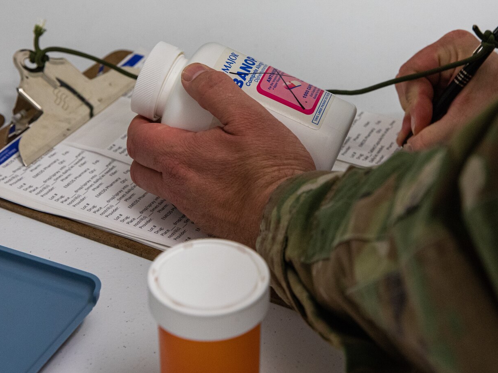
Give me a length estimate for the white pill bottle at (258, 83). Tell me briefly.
I'd guess 117 millimeters.
